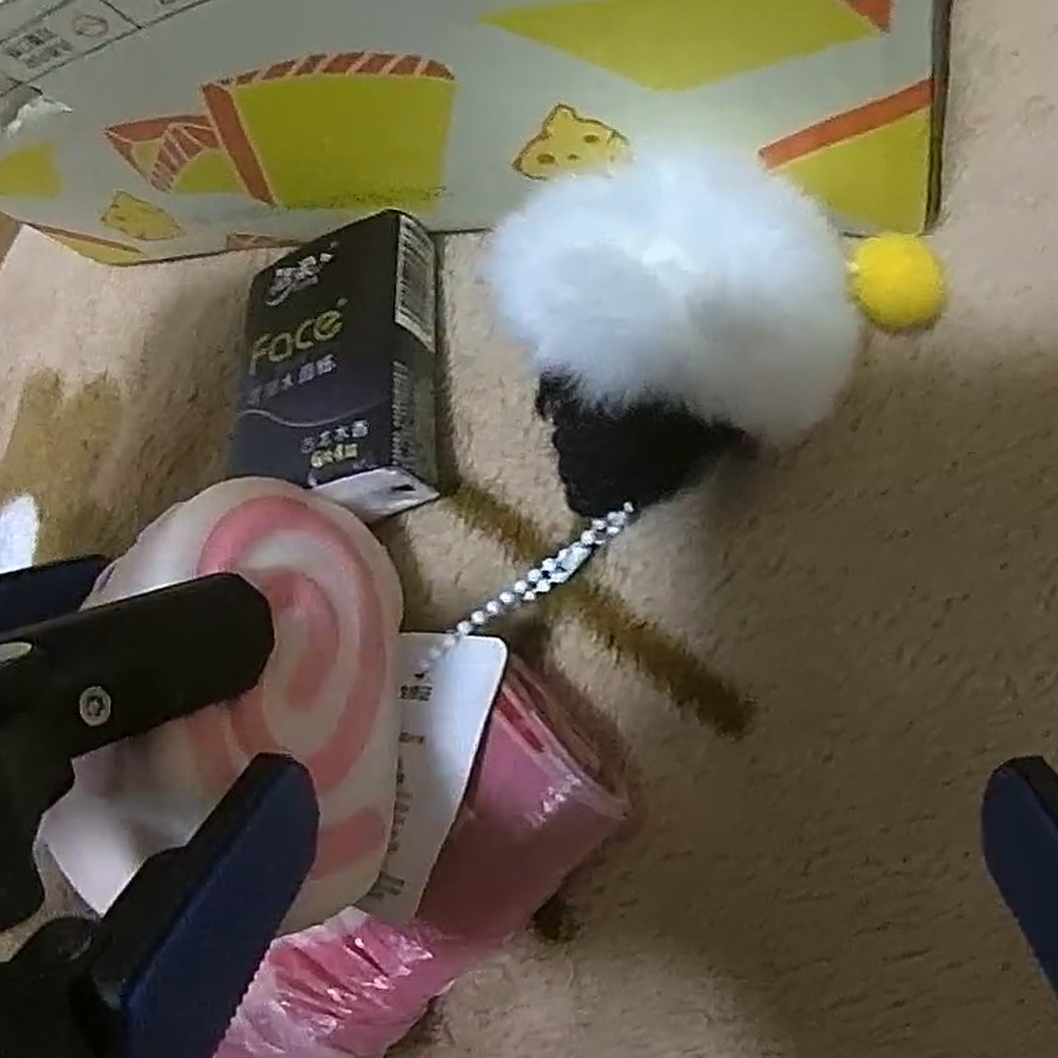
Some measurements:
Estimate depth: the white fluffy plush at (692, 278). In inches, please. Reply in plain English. Looks like 4.5 inches.
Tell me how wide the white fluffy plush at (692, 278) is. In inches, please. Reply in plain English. About 2.2 inches across.
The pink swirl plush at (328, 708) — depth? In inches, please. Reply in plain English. Depth: 4.8 inches.
